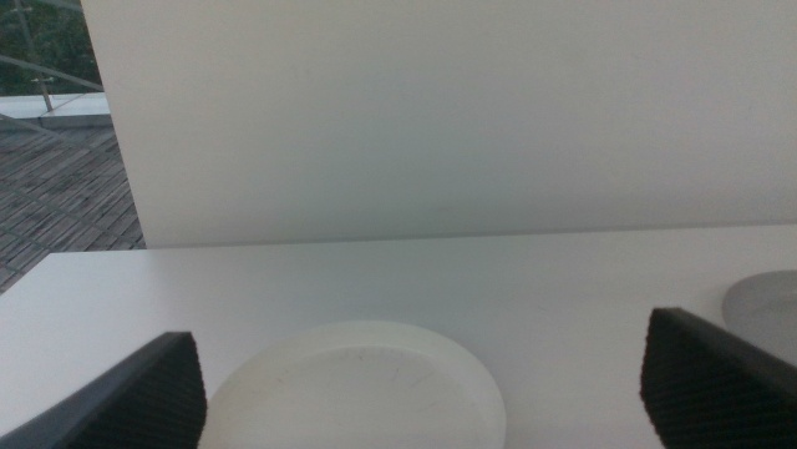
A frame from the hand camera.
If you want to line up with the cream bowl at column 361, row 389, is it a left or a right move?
Relative to my fingers, the cream bowl at column 361, row 389 is on my left.
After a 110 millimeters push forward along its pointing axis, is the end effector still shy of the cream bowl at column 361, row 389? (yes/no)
yes
